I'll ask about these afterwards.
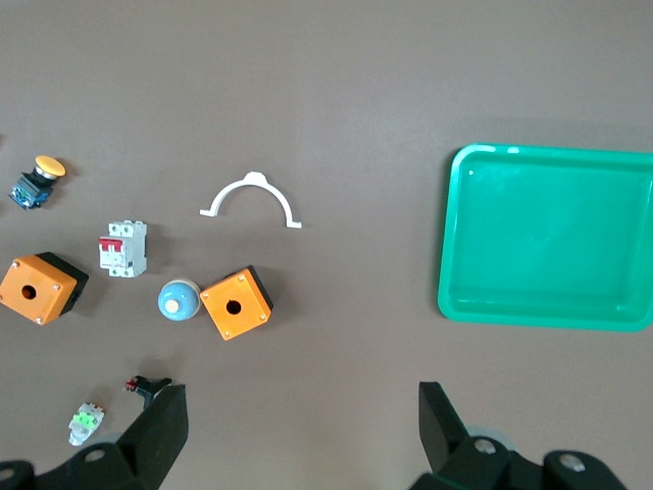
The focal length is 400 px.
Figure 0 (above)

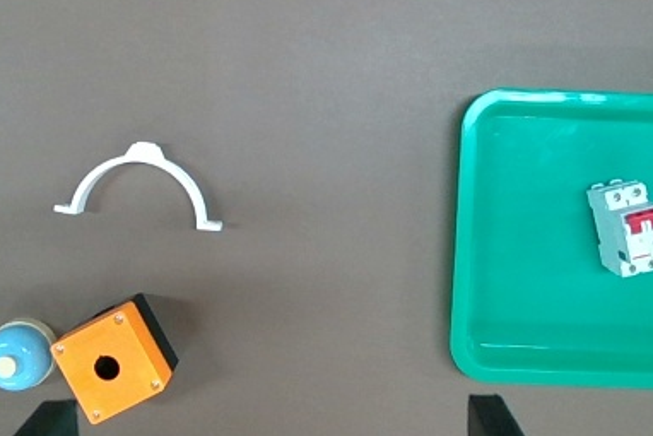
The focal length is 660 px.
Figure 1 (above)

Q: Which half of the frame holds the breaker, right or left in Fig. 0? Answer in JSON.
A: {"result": "left"}
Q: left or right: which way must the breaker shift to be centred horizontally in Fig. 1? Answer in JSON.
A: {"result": "left"}
